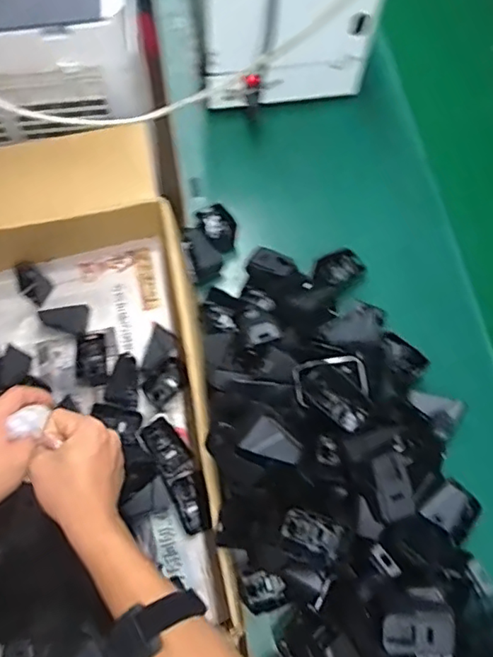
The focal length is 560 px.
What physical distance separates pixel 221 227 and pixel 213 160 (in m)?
0.163

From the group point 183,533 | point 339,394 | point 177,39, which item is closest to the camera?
point 339,394

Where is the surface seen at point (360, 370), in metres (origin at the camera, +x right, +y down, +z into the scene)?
(0.122, 0.046, 0.623)

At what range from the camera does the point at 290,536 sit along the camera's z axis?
587 millimetres

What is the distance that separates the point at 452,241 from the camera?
873 mm

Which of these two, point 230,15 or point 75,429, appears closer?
point 75,429

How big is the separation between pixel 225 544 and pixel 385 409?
0.774 feet

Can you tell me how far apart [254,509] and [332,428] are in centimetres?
11.7

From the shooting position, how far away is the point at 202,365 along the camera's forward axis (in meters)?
0.664

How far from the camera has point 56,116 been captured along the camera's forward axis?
910 mm

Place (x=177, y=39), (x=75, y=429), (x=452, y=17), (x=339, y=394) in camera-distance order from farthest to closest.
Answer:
(x=177, y=39) → (x=452, y=17) → (x=339, y=394) → (x=75, y=429)

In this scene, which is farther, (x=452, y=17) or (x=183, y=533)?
(x=452, y=17)

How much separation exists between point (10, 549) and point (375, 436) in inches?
15.75

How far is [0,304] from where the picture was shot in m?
0.806

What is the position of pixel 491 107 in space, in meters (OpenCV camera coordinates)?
(0.350, -0.319, 0.831)

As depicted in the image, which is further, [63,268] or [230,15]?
[63,268]

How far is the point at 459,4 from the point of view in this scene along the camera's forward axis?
30.84 inches

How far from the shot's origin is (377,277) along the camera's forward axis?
90.6 centimetres

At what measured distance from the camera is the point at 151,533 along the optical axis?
0.696 meters

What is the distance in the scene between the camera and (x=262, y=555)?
58.6 cm

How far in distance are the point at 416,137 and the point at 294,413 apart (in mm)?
502

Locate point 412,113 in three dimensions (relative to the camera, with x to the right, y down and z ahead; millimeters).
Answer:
(246, -323, 857)

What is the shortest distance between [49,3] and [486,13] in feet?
1.977
